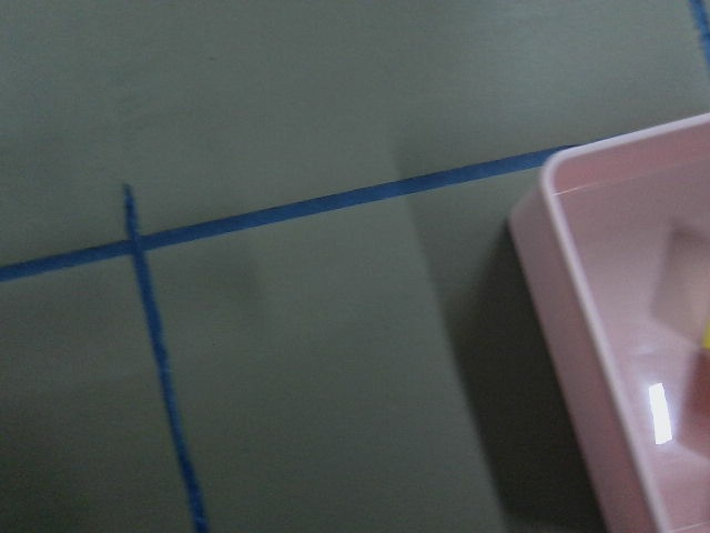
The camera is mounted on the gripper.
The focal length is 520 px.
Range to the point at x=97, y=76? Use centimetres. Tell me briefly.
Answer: Roughly 34.8 cm from the viewpoint.
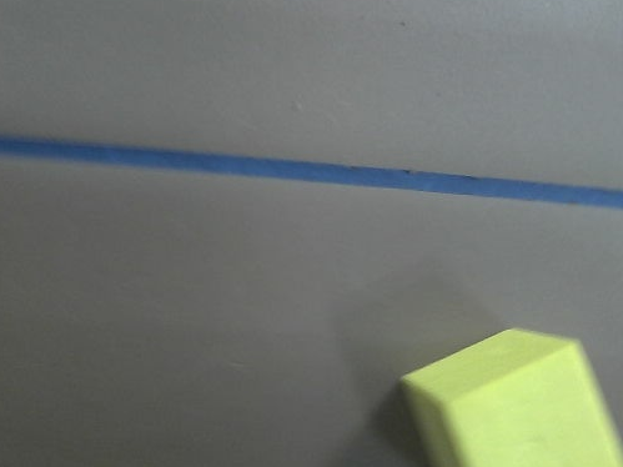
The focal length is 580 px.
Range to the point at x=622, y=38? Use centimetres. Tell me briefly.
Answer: Roughly 28.8 cm from the viewpoint.
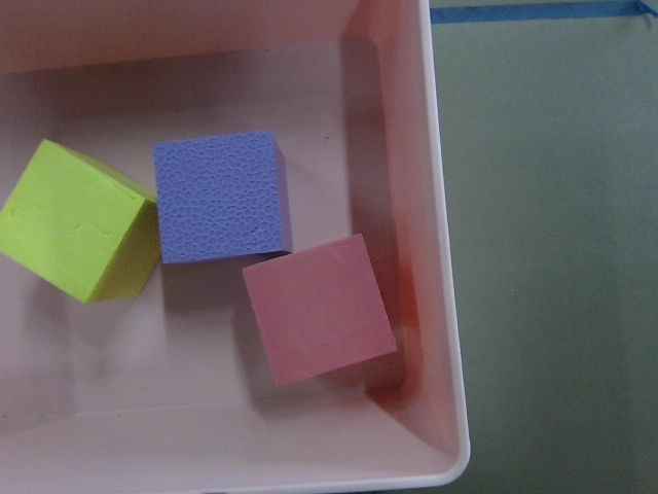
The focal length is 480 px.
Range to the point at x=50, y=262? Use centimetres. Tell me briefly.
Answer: Roughly 23.9 cm from the viewpoint.
